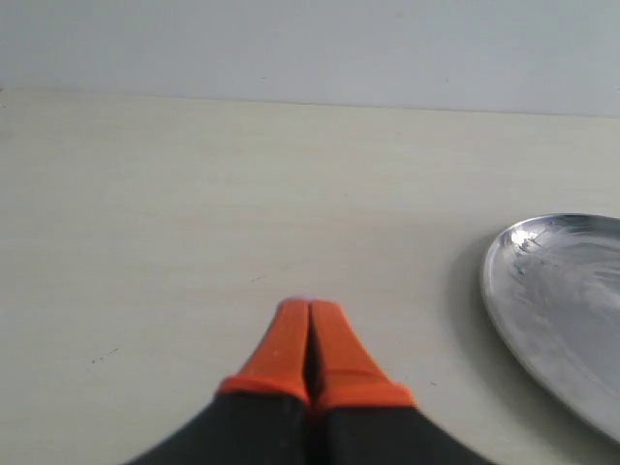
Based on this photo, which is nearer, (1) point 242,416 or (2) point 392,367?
(1) point 242,416

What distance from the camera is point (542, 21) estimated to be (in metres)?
0.607

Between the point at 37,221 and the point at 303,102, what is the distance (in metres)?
0.371

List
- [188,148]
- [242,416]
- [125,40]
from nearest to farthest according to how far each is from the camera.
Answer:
[242,416] < [188,148] < [125,40]

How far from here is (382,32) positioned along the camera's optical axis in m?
0.608

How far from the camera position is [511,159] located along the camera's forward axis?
56.4 cm

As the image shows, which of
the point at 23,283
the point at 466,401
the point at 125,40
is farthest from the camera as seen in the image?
the point at 125,40

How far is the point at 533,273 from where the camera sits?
391 millimetres

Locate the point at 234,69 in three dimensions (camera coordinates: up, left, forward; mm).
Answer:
(186, 95, 627)

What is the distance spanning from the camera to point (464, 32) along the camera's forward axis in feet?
2.009

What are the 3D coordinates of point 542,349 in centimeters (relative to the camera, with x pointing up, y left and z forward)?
(-9.3, -15.9, 32.6)

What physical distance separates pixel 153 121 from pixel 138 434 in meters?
0.402

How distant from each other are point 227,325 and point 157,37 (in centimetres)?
41.8

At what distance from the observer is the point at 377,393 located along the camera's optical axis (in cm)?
7.8

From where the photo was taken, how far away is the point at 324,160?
53.7 centimetres

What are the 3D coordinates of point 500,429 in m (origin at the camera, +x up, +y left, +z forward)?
(-0.129, -0.114, 0.285)

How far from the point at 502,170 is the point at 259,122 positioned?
29.5 cm

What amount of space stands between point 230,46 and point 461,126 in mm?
318

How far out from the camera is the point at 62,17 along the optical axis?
0.580 m

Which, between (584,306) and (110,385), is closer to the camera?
(110,385)

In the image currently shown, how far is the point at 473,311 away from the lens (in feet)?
1.185

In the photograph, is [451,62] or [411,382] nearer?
[411,382]

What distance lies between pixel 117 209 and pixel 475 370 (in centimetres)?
32.4
